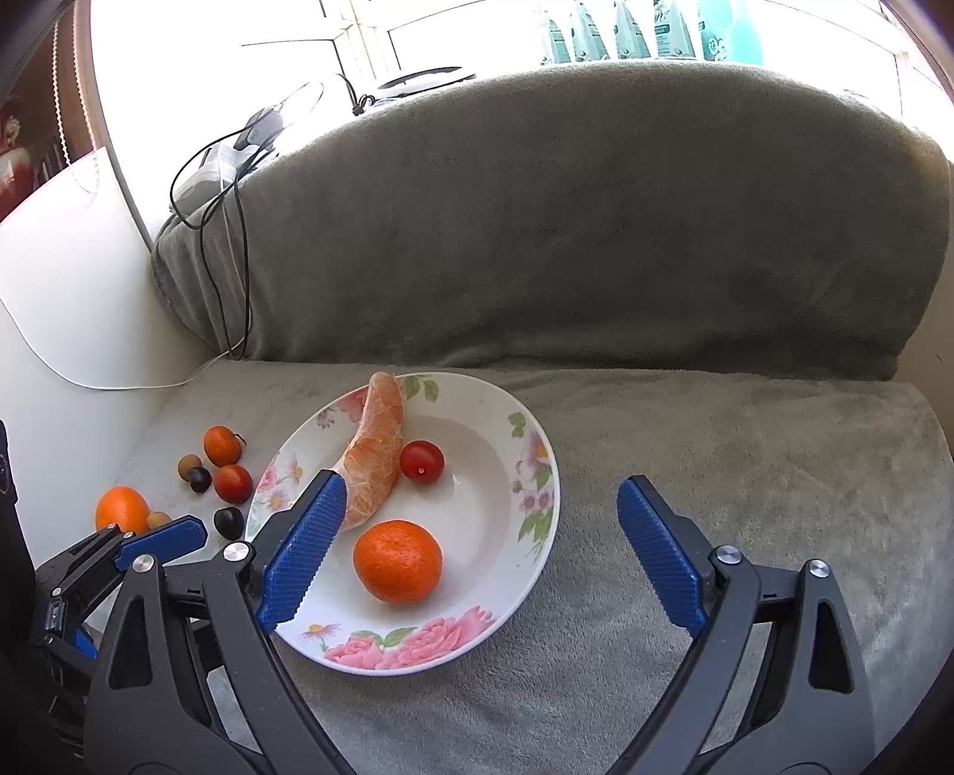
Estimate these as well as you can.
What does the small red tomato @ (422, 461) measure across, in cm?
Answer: 2.5 cm.
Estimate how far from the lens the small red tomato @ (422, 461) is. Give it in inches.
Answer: 7.8 in.
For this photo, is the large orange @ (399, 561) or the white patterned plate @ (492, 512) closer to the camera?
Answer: The large orange.
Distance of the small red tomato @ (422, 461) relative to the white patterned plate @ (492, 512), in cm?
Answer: 4.9 cm.
